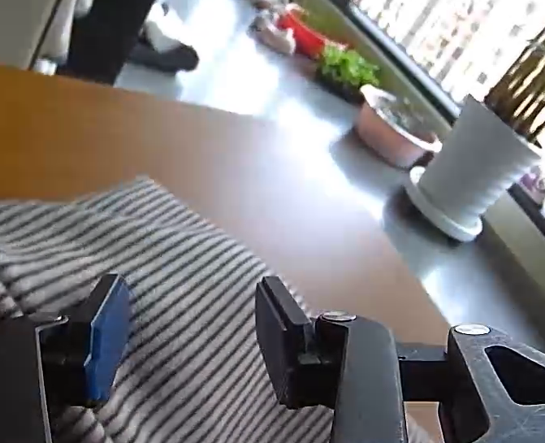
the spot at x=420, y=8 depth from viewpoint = 2.64 meters
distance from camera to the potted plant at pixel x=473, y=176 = 1.83 meters
